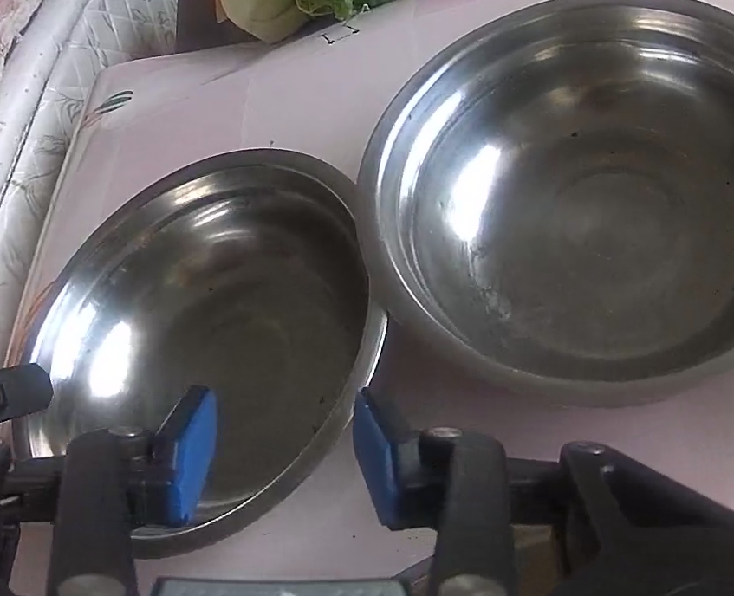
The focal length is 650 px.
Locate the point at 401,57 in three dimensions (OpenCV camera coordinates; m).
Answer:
(0.020, -0.126, 0.328)

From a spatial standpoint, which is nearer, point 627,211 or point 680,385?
point 680,385

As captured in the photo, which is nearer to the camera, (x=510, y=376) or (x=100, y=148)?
(x=510, y=376)

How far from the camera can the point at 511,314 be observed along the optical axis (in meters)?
0.225

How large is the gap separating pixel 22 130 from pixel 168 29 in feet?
1.346

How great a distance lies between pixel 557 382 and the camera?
6.69 inches

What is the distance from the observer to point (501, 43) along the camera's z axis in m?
0.239

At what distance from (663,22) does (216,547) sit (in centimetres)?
26.4

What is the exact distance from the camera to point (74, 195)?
403 mm

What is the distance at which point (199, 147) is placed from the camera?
1.187ft

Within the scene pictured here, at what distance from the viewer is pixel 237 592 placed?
0.058 m

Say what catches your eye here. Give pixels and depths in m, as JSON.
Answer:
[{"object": "wider steel bowl", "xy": [611, 191], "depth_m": 0.234}]

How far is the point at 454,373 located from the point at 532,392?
60 millimetres

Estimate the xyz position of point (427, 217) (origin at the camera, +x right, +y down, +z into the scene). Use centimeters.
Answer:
(2.2, -2.9, 23.1)

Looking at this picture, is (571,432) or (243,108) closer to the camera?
(571,432)

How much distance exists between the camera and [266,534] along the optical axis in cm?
22.4

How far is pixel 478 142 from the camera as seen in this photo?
0.807ft

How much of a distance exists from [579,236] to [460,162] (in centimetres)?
5.3
